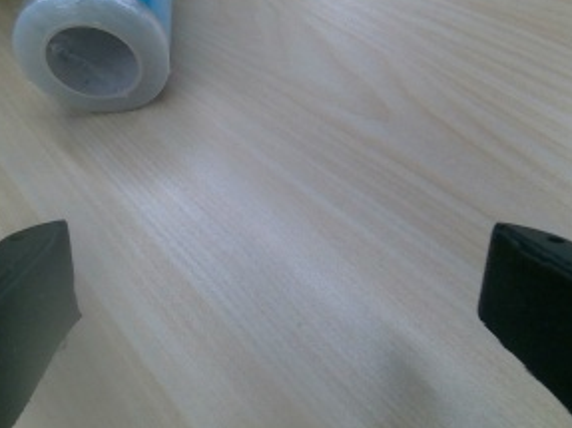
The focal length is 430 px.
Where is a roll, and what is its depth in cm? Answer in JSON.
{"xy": [94, 18], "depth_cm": 16.0}
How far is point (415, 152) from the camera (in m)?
0.169
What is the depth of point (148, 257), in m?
0.160
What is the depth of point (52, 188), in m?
0.181
